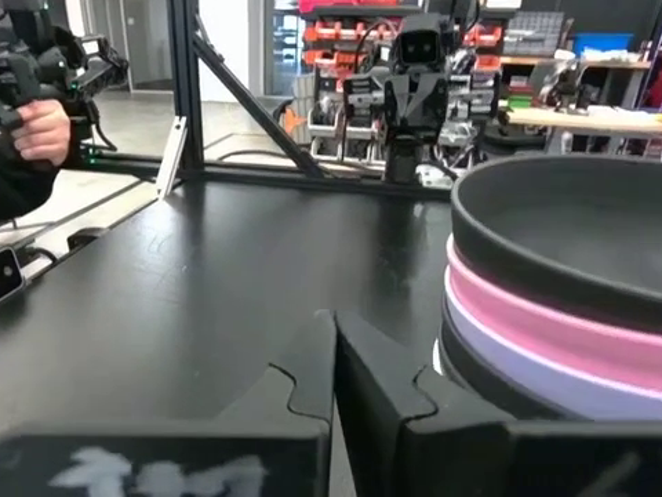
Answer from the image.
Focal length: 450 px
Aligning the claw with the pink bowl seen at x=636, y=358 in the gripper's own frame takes 100 mm to the right and 26 mm down.
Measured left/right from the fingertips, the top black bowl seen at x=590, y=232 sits 149 mm to the right.
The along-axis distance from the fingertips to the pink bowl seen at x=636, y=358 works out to 24 mm.
